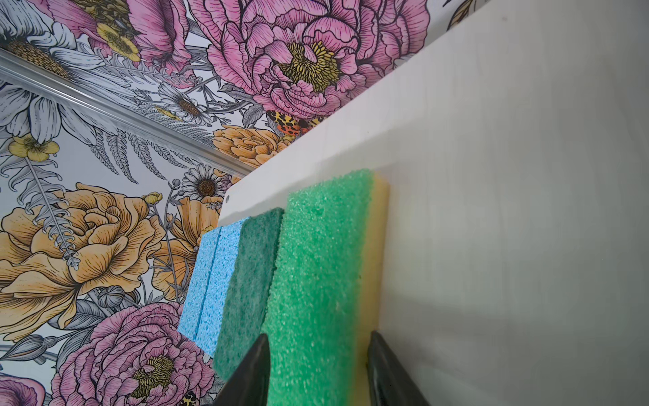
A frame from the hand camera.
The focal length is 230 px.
Prompt: Which is the more distant of the surface at x=299, y=293 and the surface at x=484, y=391?
Response: The surface at x=299, y=293.

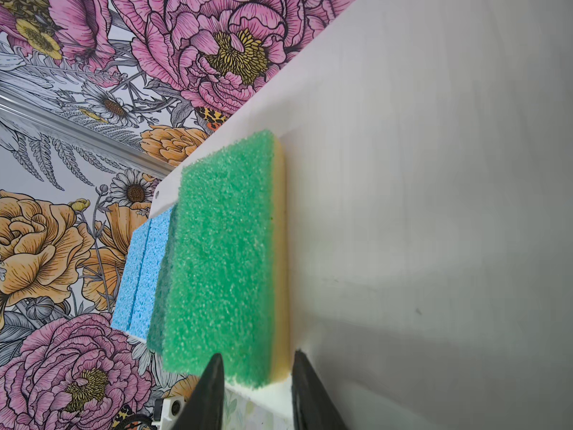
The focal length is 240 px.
Prompt: Which is the more distant of the surface at x=347, y=401 and the surface at x=130, y=415?
Response: The surface at x=130, y=415.

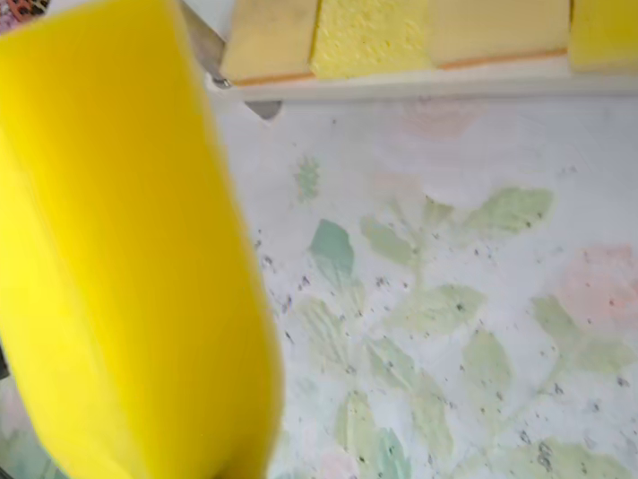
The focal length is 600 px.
Prompt: Which is the more distant of the surface at x=540, y=365 and the surface at x=590, y=66?
Response: The surface at x=540, y=365.

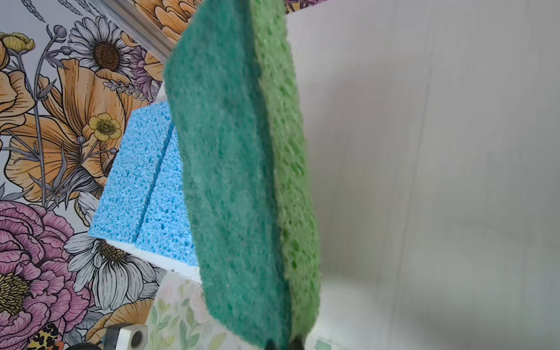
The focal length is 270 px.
Prompt: Which is the more distant of the surface at x=82, y=186 and the surface at x=247, y=186?
Response: The surface at x=82, y=186.

